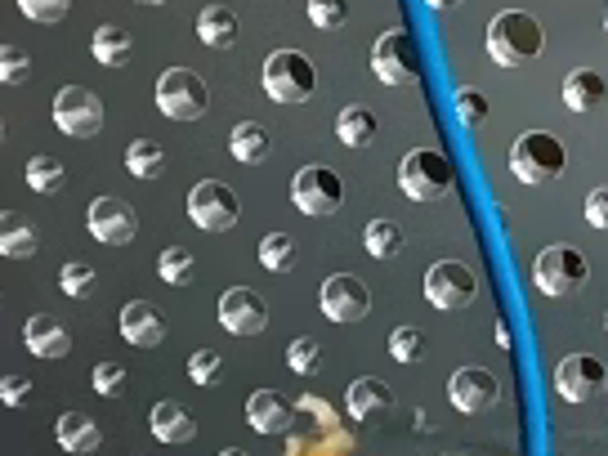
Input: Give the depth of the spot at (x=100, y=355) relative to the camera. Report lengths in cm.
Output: 26.4 cm
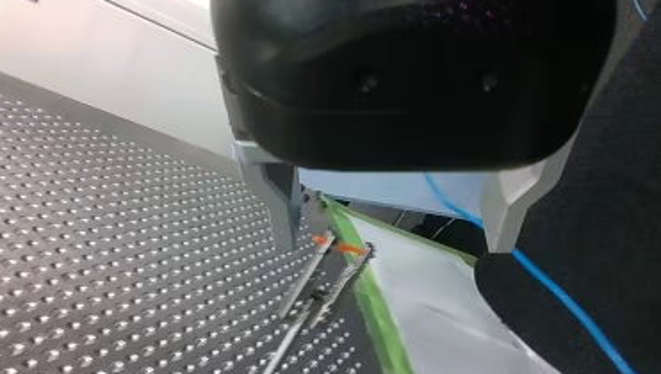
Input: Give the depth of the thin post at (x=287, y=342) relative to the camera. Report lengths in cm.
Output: 33.0 cm
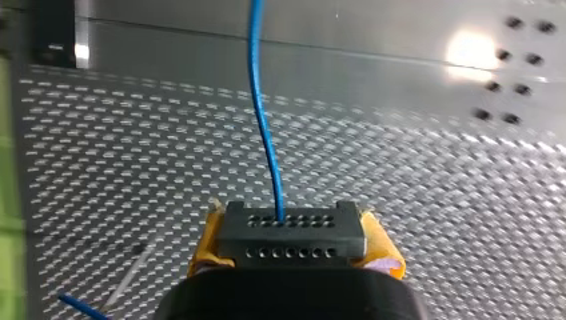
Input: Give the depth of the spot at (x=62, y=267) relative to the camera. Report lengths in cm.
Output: 50.8 cm
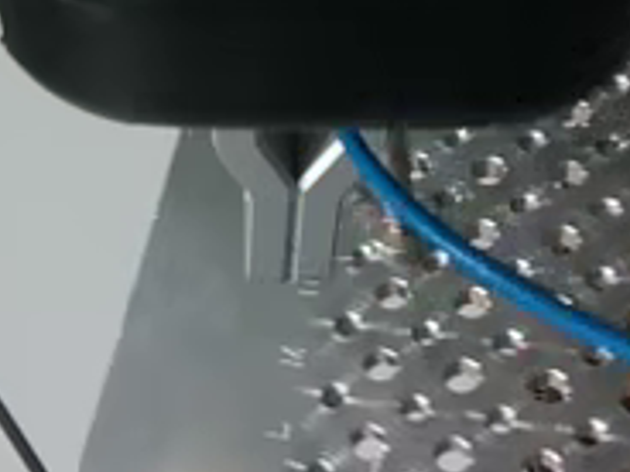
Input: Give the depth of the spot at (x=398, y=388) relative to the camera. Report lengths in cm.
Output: 26.3 cm
